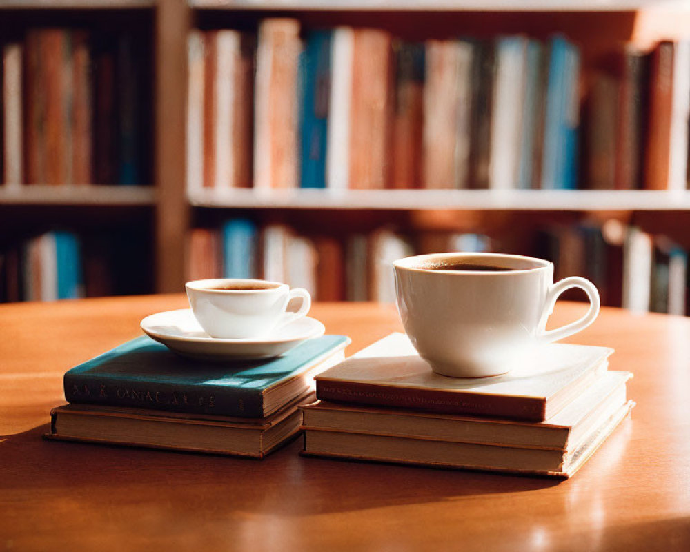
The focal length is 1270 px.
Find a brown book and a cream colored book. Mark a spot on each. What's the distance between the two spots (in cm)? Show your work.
Brown book: at (478, 426), depth ≈ 80.3 cm
Cream colored book: at (460, 450), depth ≈ 81.1 cm
Difference in the image plane ≈ 2.0 cm
Depth difference = 81.1 − 80.3 = 0.8 cm
Straight-line distance = √(difference in the image plane² + depth difference²) = √(2.0² + 0.8²) = 2.2 cm
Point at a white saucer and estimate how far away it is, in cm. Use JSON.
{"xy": [225, 350], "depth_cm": 87.2}
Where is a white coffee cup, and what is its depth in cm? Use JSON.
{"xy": [481, 310], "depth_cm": 82.9}
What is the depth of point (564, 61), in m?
1.968
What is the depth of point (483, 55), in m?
1.973
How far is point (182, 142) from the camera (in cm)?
195.3
